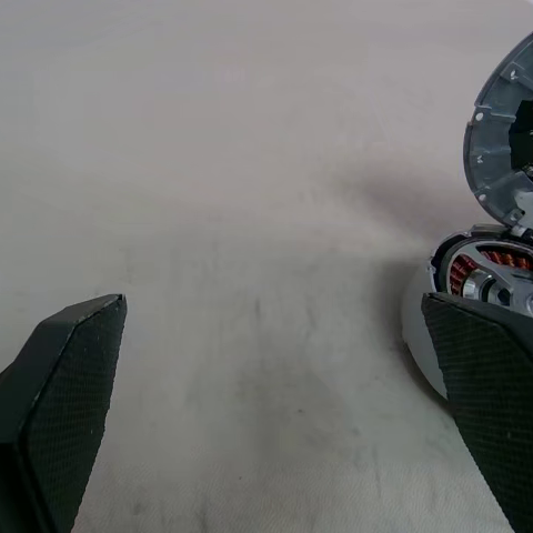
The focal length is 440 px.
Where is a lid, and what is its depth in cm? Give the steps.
Pixel: (522, 136)
Edges: (522, 41), (522, 233)
Span in pixels = 233 - 41 = 192 px
Actual span ≈ 7.3 cm
Distance = focal length × actual span / span in pixels = 440 × 7.3 / 192 = 16.7 cm
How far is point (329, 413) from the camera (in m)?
0.148
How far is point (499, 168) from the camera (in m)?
0.177
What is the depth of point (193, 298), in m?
0.173
